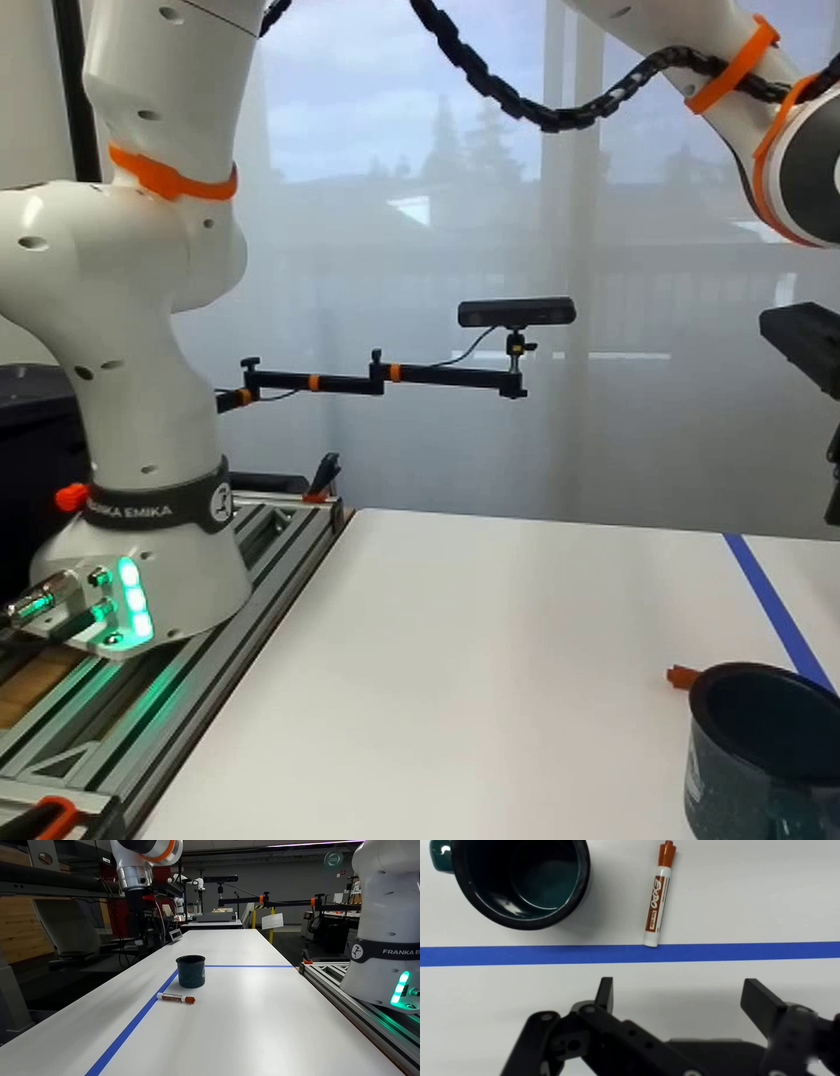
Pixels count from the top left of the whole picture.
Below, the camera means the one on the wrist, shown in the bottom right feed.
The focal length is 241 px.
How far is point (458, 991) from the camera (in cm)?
29.7
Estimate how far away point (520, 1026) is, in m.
0.315
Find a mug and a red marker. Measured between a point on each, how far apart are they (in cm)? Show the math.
Mug: at (524, 876), depth ≈ 25.3 cm
Red marker: at (656, 898), depth ≈ 28.3 cm
Difference across the image ≈ 14.3 cm
Depth difference = 28.3 - 25.3 = 3.0 cm
Total distance = √(difference across the image² + depth difference²) = √(14.3² + 3.0²) = 14.6 cm
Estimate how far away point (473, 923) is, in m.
0.280
